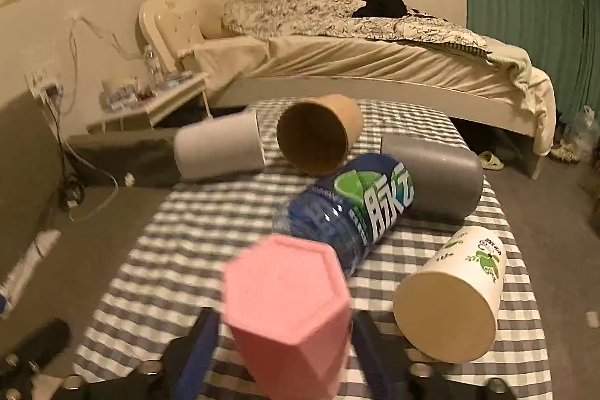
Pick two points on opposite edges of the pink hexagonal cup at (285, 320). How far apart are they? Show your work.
Physical size ≈ 4.9 cm
Edge pixels: (221, 319), (350, 322)
Size in the image = √((350 - 221)² + (322 - 319)²) = 129 px
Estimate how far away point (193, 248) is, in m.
0.253
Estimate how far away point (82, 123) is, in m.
0.870
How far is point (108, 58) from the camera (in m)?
0.882
